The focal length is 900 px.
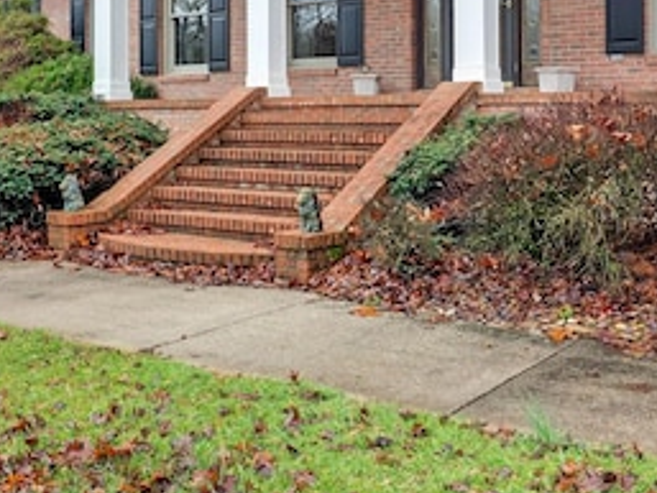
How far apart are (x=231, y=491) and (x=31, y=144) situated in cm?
636

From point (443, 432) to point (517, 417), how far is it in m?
0.38

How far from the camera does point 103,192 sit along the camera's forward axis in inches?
352

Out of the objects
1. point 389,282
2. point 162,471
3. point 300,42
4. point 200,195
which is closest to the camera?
point 162,471

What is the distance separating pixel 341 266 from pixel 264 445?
10.4 ft

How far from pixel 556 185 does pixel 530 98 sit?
2.26 m

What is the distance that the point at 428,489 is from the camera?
3.11 m

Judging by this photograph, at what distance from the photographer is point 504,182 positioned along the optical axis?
6.00m

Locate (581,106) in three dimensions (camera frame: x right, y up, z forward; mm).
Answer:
(1783, 997, 6212)

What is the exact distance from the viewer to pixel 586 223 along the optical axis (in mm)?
5590

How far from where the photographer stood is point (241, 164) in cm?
890

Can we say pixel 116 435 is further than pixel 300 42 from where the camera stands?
No

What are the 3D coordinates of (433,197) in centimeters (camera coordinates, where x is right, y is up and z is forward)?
(81, 39, 694)

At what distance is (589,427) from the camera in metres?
3.67

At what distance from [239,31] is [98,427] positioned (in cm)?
1022

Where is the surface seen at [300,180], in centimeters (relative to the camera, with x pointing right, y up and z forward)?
(-26, 63, 829)

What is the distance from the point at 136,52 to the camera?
14.6 meters

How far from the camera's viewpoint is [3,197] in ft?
27.0

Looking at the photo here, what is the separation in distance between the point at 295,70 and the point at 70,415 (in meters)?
9.49

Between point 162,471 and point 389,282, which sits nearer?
point 162,471

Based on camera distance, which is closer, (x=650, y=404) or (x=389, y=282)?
(x=650, y=404)

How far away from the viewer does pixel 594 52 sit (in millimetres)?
10143

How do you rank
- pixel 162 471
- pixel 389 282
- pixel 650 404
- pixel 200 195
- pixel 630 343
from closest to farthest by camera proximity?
1. pixel 162 471
2. pixel 650 404
3. pixel 630 343
4. pixel 389 282
5. pixel 200 195
